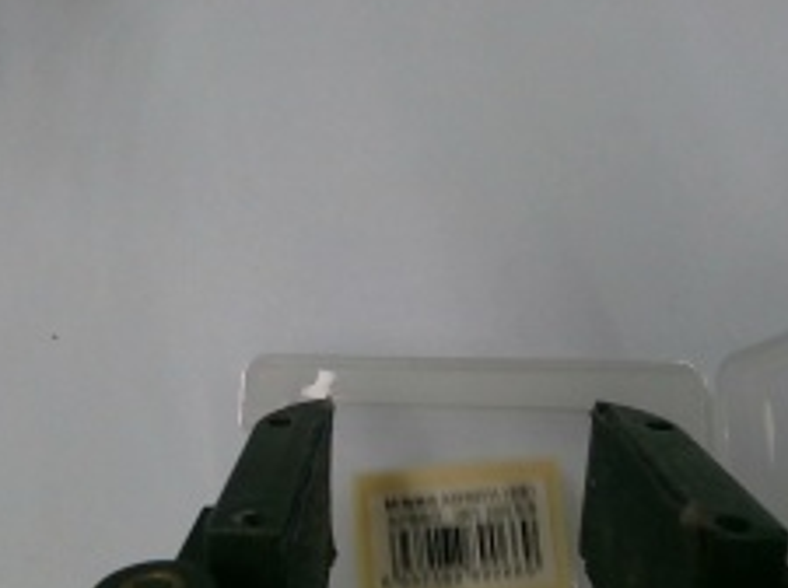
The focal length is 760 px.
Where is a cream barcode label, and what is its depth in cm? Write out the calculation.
Pixel: (460, 519)
Endpoints: (362, 546), (561, 532)
Apparent span = √((561 - 362)² + (546 - 532)²) = 199 px
Real span ≈ 3.0 cm
Depth = focal length · real span / apparent span = 760 · 3.0 / 199 = 11.5 cm
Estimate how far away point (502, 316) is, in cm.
14.2
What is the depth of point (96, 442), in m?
0.14
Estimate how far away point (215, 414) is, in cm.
14.1
